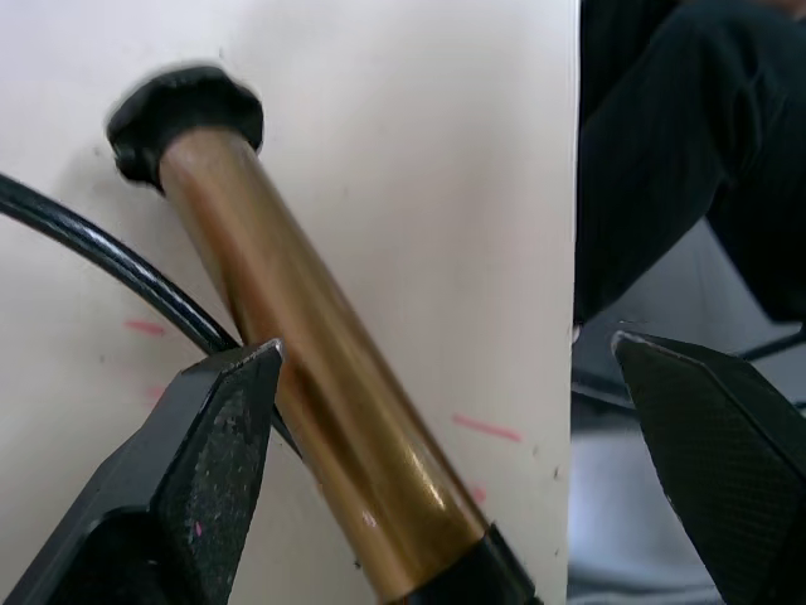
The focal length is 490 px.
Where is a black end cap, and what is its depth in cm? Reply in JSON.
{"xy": [178, 101], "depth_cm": 14.0}
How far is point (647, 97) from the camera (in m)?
0.554
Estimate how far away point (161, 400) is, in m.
0.070
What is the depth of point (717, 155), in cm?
55.6
